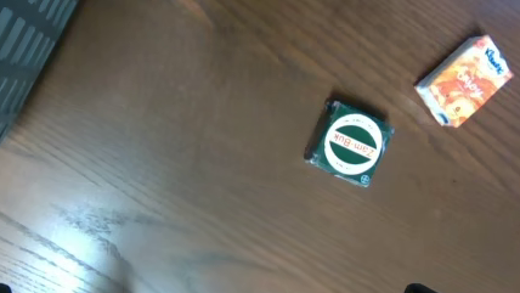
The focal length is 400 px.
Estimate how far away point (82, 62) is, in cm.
35.9
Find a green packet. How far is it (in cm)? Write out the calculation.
Location: (348, 148)
Endpoints: (319, 130), (381, 158)
Size in the image = √((381 − 319)² + (158 − 130)²) = 68 px
Physical size ≈ 6.4 cm
Distance = focal length × physical size / size in the image = 400 × 6.4 / 68 = 37.6 cm
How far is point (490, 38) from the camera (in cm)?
35.6
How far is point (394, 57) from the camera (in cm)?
38.2
